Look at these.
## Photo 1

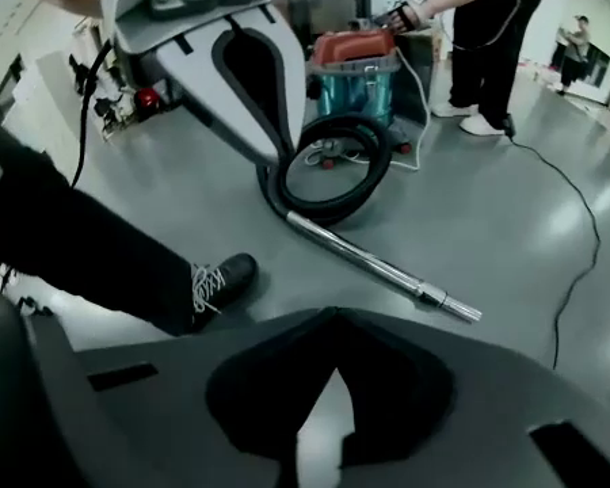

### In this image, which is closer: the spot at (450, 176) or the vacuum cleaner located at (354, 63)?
The vacuum cleaner located at (354, 63) is in front.

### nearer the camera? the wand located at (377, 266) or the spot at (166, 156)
The wand located at (377, 266) is nearer the lens.

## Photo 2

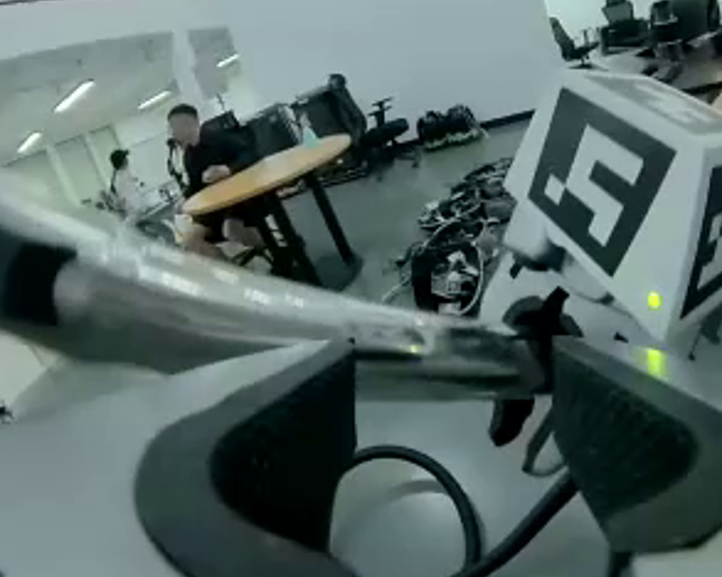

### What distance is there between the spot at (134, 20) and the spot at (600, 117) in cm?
492.9 centimeters or so.

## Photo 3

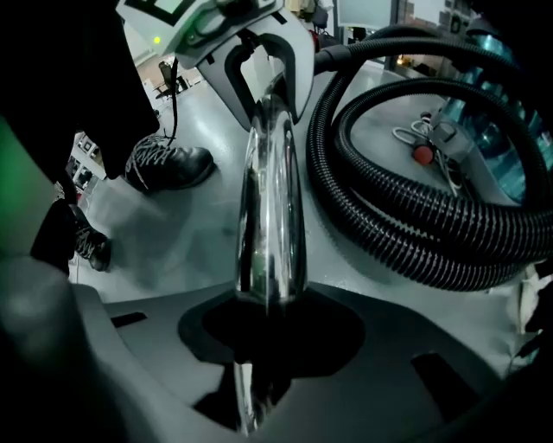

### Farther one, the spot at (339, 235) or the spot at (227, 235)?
The spot at (227, 235) is the more distant one.

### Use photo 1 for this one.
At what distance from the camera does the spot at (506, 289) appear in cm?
About 37.6 centimeters.

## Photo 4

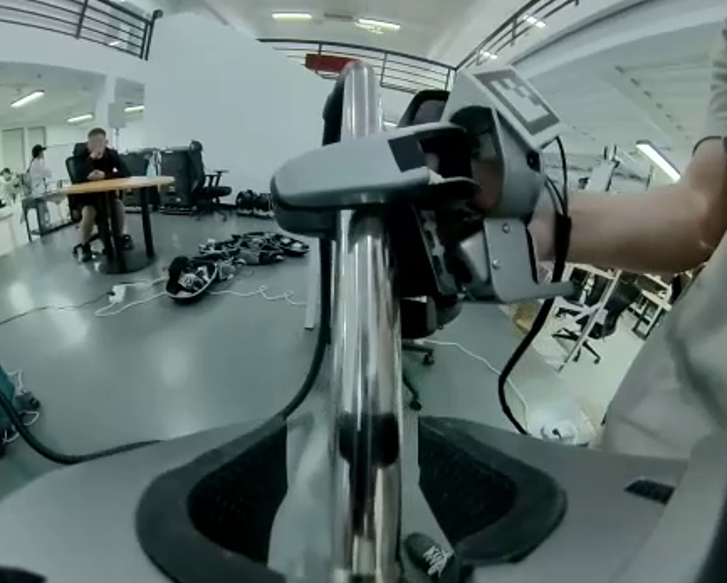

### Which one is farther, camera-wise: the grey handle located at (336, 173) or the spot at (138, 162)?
The spot at (138, 162) lies farther out.

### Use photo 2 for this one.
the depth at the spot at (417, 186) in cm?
The spot at (417, 186) sits about 312.8 centimeters away.

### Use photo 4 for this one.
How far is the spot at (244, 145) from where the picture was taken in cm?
Estimated at 365.8 centimeters.

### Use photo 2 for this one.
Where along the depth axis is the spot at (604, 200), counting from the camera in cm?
It's roughly 10.8 centimeters from the lens.

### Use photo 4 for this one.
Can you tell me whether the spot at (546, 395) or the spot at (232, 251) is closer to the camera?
Closer: the spot at (546, 395)

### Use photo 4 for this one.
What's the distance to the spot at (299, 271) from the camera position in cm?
Roughly 235.2 centimeters from the viewpoint.

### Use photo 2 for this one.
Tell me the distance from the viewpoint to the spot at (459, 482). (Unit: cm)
Its depth is about 105.6 centimeters.

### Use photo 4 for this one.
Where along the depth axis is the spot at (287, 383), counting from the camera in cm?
I'd say 114.7 centimeters.

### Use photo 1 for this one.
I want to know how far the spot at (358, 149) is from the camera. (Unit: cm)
Roughly 71.2 centimeters.

